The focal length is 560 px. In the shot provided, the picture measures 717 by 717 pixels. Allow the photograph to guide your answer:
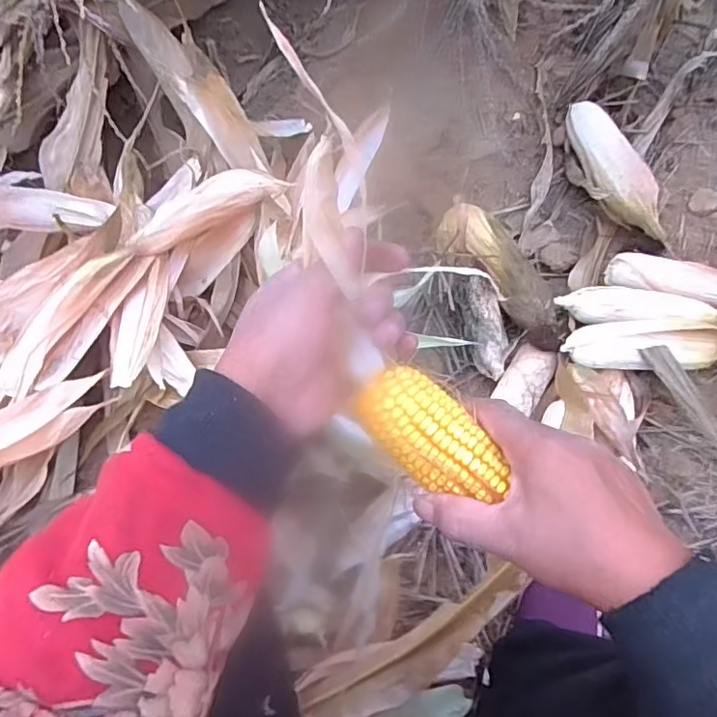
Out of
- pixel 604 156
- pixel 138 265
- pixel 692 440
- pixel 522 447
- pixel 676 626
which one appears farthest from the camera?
pixel 604 156

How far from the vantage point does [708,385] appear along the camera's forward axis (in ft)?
2.446

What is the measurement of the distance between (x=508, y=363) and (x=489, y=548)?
0.490 meters

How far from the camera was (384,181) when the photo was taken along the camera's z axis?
2.681ft

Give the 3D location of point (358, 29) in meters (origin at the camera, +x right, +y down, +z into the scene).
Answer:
(-0.001, -0.534, 0.905)

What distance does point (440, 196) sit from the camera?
81.9cm

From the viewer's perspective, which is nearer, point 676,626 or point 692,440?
point 676,626

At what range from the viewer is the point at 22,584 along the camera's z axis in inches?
9.40

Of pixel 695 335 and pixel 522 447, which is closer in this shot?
pixel 522 447

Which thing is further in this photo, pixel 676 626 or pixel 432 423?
pixel 432 423

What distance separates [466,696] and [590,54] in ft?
2.991

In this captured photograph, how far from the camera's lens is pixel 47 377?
61.8cm

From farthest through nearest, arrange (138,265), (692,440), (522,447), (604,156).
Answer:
(604,156)
(692,440)
(138,265)
(522,447)

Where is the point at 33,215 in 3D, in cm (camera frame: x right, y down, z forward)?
(-37.1, -16.4, 63.6)

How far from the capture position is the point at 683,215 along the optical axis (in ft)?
2.719

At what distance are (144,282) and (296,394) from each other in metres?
0.389

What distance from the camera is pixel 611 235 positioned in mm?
823

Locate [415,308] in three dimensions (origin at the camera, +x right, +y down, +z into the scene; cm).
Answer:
(8.0, -7.0, 78.4)

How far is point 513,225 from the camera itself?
84.0 centimetres

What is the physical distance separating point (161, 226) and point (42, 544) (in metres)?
0.421

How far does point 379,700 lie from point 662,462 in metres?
0.456

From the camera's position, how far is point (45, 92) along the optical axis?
0.784m

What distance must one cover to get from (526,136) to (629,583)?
772 millimetres
